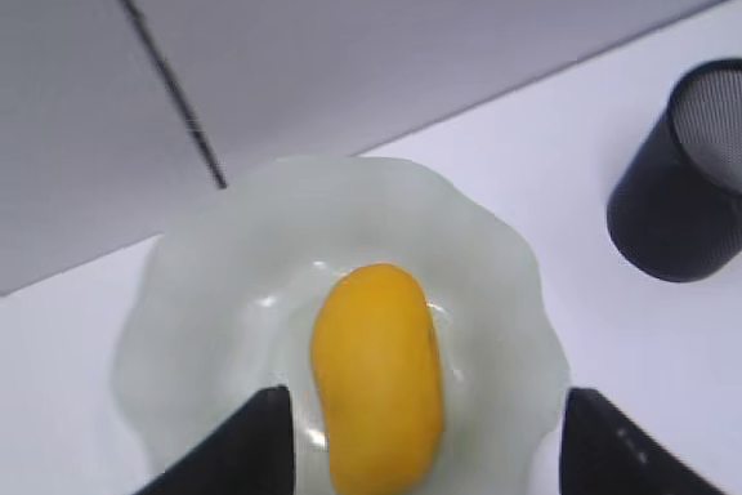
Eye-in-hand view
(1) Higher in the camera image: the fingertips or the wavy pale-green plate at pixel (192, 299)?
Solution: The wavy pale-green plate at pixel (192, 299).
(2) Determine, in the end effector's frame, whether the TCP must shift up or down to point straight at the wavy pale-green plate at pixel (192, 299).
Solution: Down.
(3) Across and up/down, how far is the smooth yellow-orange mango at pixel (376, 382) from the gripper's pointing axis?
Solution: 2.1 centimeters to the left and 8.5 centimeters down.
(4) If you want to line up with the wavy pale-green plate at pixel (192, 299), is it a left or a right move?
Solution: Left.
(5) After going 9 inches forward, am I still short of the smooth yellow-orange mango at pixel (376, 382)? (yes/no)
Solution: No.
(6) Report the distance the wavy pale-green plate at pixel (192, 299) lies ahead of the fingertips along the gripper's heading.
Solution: 19.6 centimeters.
